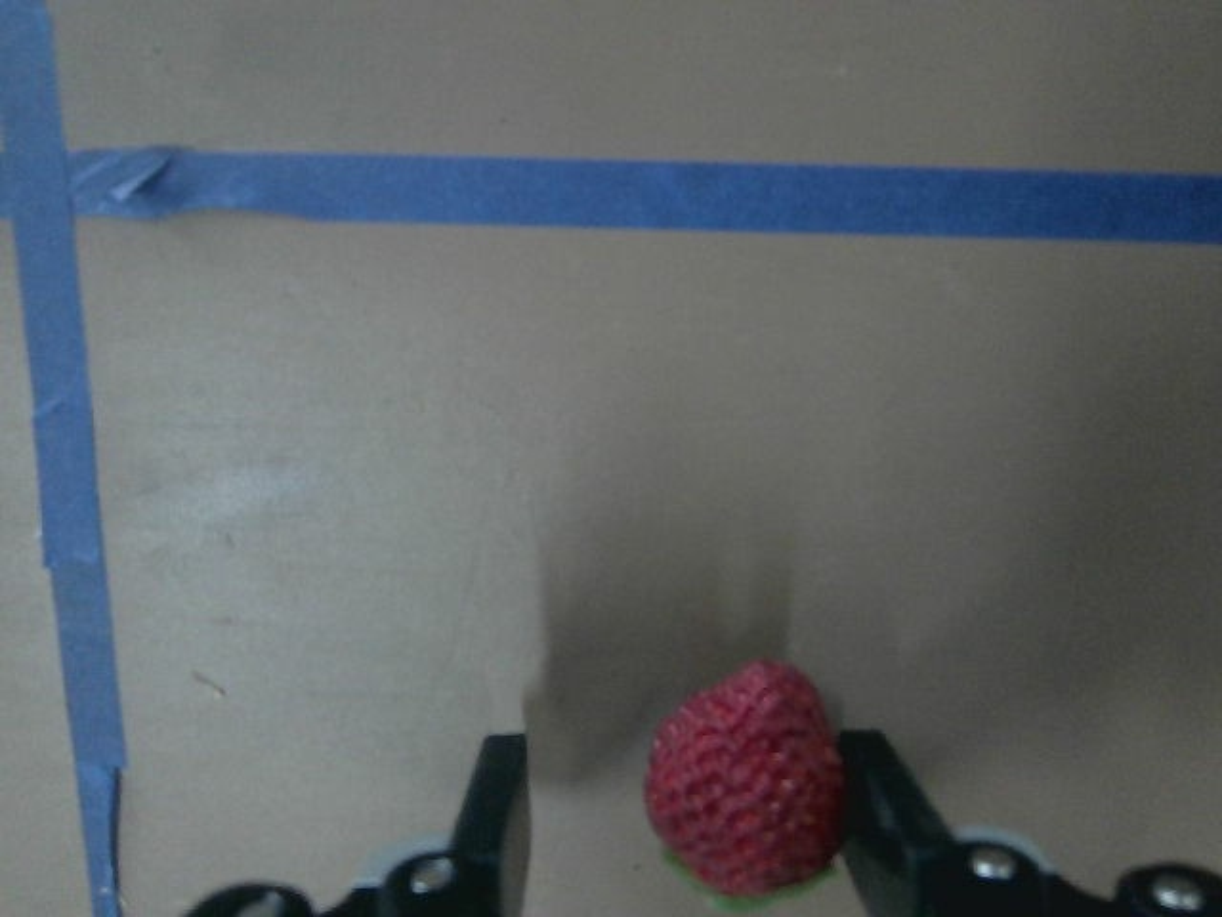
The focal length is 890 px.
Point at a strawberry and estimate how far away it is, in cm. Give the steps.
Location: (745, 782)
Endpoints: (651, 821), (836, 749)
Apparent size = √((836 − 651)² + (821 − 749)²) = 199 px
Actual size ≈ 3.1 cm
Depth = focal length × actual size / apparent size = 890 × 3.1 / 199 = 13.9 cm
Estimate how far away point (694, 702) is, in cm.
14.5
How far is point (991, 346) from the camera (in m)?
0.140
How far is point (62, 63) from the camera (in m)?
0.136
